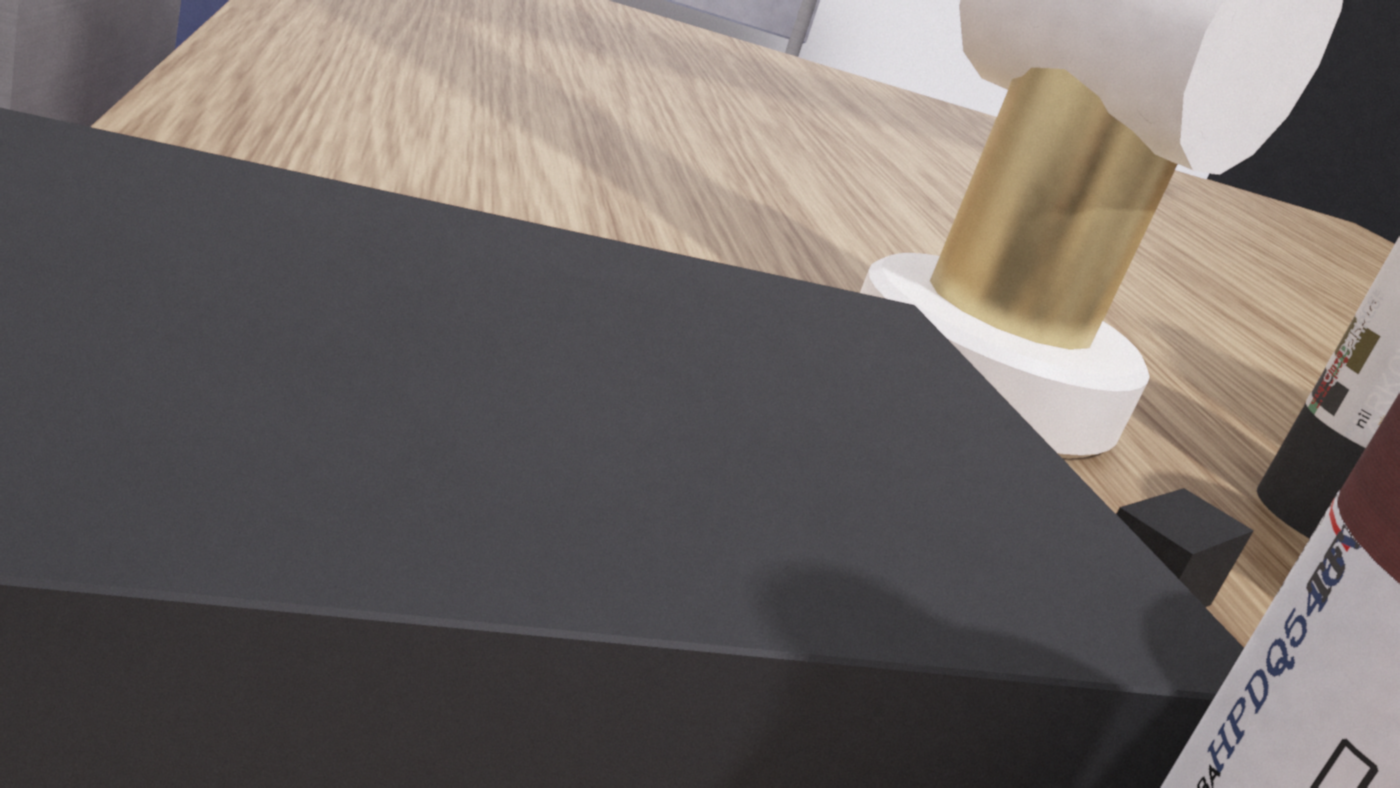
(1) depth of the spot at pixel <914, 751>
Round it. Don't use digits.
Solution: twenty centimetres
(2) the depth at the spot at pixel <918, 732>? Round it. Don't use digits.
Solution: twenty centimetres
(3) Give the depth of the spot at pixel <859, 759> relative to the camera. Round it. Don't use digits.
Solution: twenty centimetres
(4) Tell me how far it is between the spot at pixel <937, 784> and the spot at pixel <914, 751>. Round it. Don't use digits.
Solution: one centimetre
